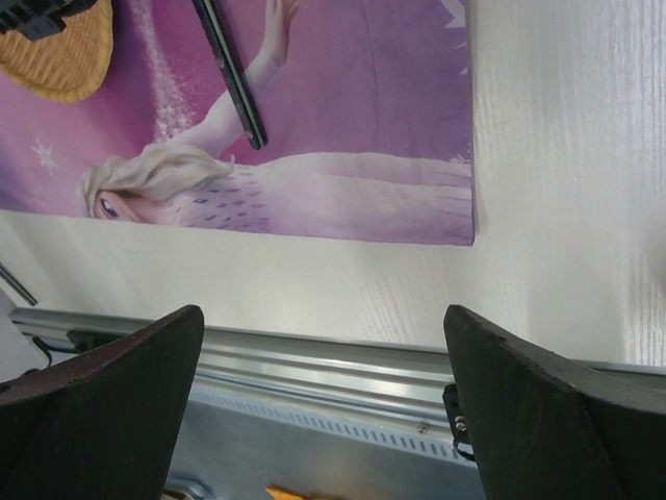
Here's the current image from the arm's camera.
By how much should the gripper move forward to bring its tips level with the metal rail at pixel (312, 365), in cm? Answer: The metal rail at pixel (312, 365): 10 centimeters.
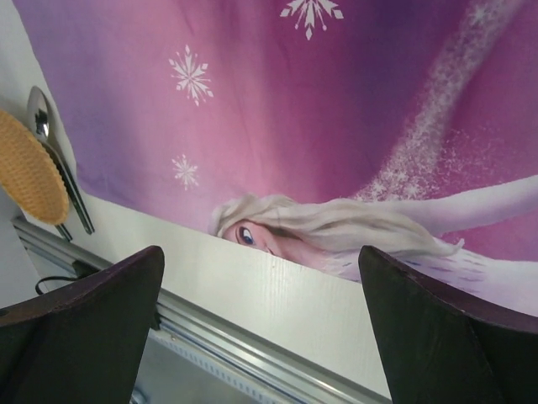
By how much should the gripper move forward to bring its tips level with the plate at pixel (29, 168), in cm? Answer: The plate at pixel (29, 168): 25 centimeters.
